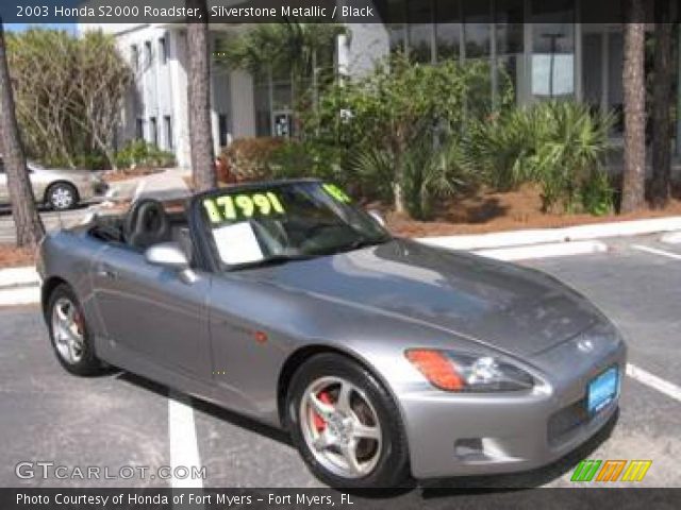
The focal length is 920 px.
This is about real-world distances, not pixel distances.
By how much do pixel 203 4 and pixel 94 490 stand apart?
339 inches

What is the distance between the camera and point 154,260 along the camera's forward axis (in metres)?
5.05

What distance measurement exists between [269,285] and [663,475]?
6.89 feet

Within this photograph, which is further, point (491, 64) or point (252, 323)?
point (491, 64)

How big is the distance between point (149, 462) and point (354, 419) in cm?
125

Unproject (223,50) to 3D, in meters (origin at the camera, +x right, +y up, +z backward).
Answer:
(-3.43, 6.03, -27.02)

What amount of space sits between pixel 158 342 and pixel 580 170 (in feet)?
32.6

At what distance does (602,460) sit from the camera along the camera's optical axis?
14.6ft

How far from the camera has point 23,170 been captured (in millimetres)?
11484

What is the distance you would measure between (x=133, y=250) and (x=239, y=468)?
1735 mm

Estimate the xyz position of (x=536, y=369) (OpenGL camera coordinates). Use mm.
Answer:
(843, -491, -3938)

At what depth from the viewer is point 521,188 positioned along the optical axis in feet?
50.5

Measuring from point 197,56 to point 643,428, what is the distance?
8601 mm

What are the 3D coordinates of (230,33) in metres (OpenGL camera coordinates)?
(-3.65, 7.34, -30.36)

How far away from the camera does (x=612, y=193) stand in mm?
14266

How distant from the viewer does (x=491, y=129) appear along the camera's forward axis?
49.3 ft

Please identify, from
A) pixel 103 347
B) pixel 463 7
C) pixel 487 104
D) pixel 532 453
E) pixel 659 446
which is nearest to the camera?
pixel 532 453

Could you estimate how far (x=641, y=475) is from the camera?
4.28 metres

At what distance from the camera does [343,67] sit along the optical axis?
19.7 metres

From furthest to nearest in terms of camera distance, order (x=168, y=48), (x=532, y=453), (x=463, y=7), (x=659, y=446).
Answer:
(x=168, y=48) → (x=463, y=7) → (x=659, y=446) → (x=532, y=453)

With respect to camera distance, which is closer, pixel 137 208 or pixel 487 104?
pixel 137 208

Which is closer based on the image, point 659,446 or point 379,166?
point 659,446

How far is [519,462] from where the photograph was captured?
388 centimetres
